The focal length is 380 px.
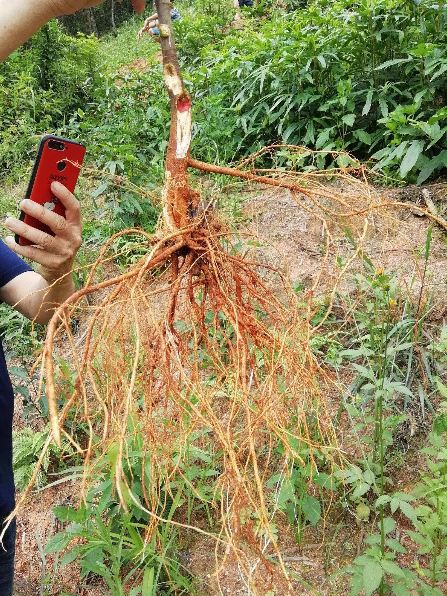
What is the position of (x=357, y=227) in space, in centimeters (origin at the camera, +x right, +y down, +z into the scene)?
(72, -38, 206)

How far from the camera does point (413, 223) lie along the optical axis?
7.03 feet

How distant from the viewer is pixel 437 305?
1.63m

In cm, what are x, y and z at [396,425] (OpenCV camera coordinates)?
(58, 43, 129)

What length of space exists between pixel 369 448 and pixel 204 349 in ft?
2.51

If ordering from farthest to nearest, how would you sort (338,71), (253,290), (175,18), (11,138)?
(175,18) → (11,138) → (338,71) → (253,290)

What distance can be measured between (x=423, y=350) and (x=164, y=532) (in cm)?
105

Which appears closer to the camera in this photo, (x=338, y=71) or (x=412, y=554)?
(x=412, y=554)

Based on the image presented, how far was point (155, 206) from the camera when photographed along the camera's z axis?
7.65ft

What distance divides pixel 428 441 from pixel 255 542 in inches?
31.6

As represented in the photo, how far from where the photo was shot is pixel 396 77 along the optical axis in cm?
240

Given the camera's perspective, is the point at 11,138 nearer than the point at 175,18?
Yes

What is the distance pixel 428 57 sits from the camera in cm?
212

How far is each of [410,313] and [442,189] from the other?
41.0 inches

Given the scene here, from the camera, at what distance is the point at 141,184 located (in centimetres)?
252

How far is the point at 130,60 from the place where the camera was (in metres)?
6.56

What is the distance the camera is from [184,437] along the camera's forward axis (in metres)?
0.86

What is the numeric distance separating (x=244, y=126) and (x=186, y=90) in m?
1.82

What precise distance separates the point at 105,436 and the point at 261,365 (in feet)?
3.21

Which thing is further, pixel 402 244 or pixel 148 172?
pixel 148 172

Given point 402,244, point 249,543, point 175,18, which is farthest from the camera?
point 175,18

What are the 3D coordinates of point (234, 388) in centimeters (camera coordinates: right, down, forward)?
(2, 18, 75)

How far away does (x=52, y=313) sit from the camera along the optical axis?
1149 mm
